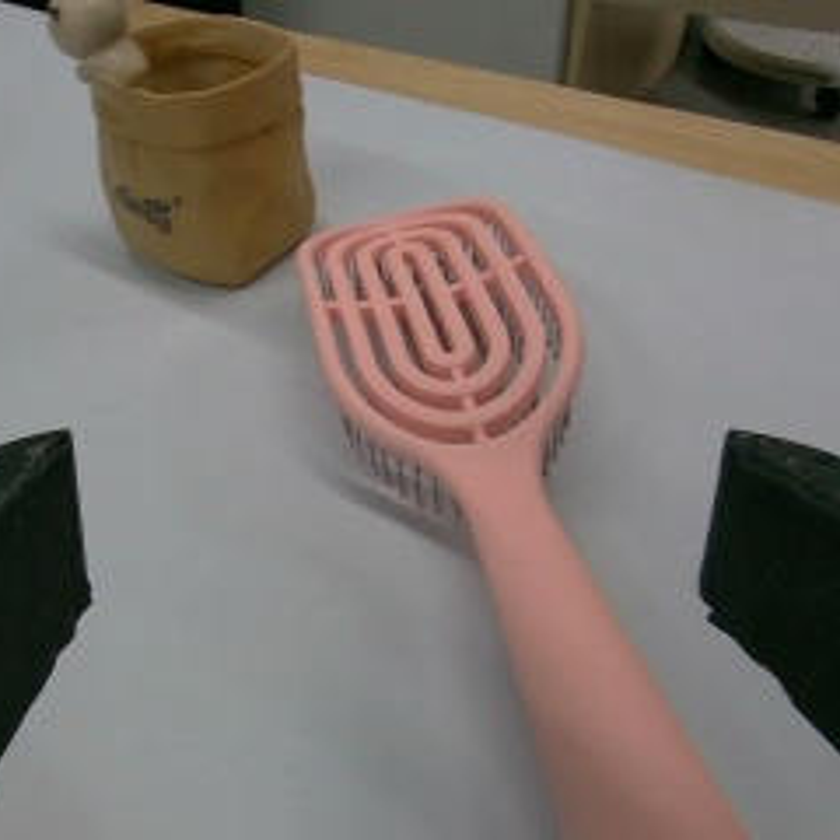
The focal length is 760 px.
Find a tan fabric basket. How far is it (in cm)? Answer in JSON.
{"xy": [208, 190], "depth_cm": 26.6}
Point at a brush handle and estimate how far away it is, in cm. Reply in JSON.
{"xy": [631, 782], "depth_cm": 13.0}
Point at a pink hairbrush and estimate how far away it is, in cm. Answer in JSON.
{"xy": [435, 295], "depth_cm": 22.6}
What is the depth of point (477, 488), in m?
0.187
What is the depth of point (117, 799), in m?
0.166
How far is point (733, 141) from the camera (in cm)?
37.9
